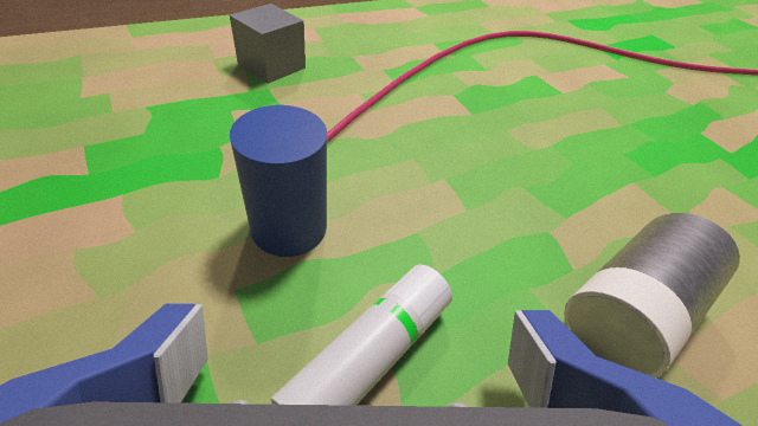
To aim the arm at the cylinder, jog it two centimetres to the left and five centimetres up.
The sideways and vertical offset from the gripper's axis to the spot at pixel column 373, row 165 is zero centimetres to the right and four centimetres up.
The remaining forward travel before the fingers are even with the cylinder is two centimetres.
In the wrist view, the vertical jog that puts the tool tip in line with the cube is ten centimetres up.
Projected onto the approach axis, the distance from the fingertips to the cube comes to fourteen centimetres.
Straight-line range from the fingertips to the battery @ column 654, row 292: nine centimetres.
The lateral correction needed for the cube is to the left.
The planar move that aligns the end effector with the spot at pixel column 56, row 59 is eighteen centimetres to the left and nine centimetres up.
